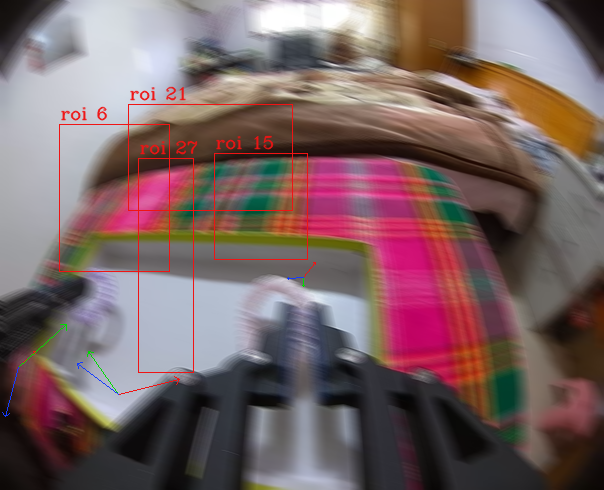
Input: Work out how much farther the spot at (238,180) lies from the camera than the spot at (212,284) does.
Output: Around 95 millimeters, I think.
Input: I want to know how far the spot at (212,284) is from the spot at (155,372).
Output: Around 83 millimeters, point to point.
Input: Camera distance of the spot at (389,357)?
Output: The spot at (389,357) sits about 129 millimeters away.
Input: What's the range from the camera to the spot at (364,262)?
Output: The depth is 153 millimeters.
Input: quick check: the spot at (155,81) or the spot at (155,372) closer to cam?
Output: Closer: the spot at (155,372)
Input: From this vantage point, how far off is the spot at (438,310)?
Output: Estimated at 145 millimeters.
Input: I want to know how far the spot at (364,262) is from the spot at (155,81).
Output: roughly 2364 millimeters
